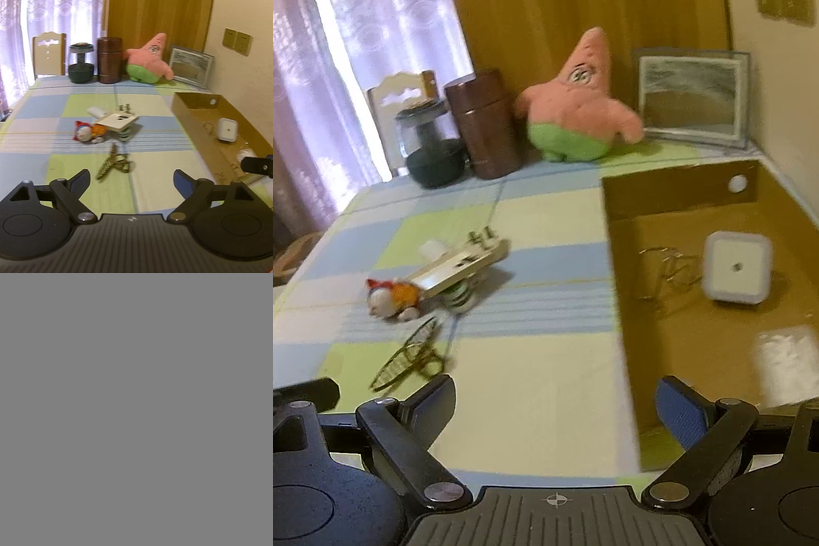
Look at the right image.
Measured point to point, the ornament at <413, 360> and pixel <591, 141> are 0.449 metres apart.
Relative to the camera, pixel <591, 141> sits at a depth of 0.622 metres.
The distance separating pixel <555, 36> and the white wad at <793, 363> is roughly 0.659 metres.
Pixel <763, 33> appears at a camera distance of 0.451 metres.
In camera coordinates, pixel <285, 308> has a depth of 0.536 metres.
